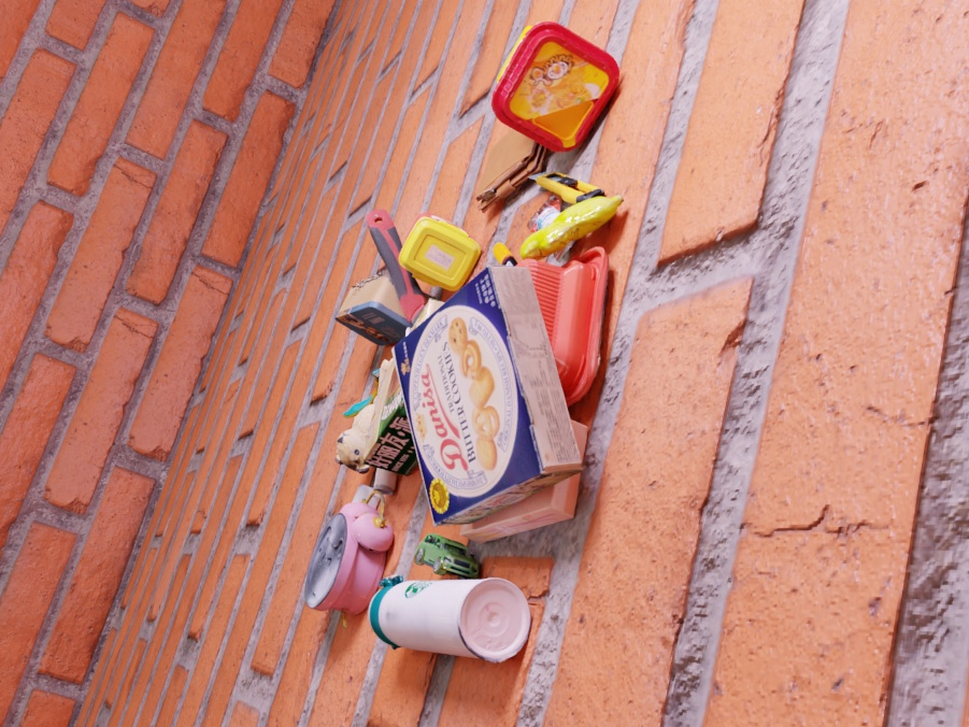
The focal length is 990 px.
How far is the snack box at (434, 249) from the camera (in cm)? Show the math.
Edge pixels: (407, 237), (471, 272)
Real span ≈ 9.4 cm
Span in the image = √((471 - 407)² + (272 - 237)²) = 73 px
Distance from the camera = focal length × real span / span in the image = 990 × 9.4 / 73 = 127.5 cm
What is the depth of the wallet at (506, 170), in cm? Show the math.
Edge pixels: (475, 200), (543, 146)
Real span ≈ 10.6 cm
Span in the image = √((543 - 475)² + (200 - 146)²) = 87 px
Distance from the camera = focal length × real span / span in the image = 990 × 10.6 / 87 = 120.6 cm
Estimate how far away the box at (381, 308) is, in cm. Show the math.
Edge pixels: (352, 286), (402, 337)
Real span ≈ 10.0 cm
Span in the image = √((402 - 352)² + (337 - 286)²) = 71 px
Distance from the camera = focal length × real span / span in the image = 990 × 10.0 / 71 = 139.4 cm
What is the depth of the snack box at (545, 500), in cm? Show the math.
Edge pixels: (470, 539), (588, 427)
Real span ≈ 14.7 cm
Span in the image = √((588 - 470)² + (539 - 427)²) = 163 px
Distance from the camera = focal length × real span / span in the image = 990 × 14.7 / 163 = 89.3 cm
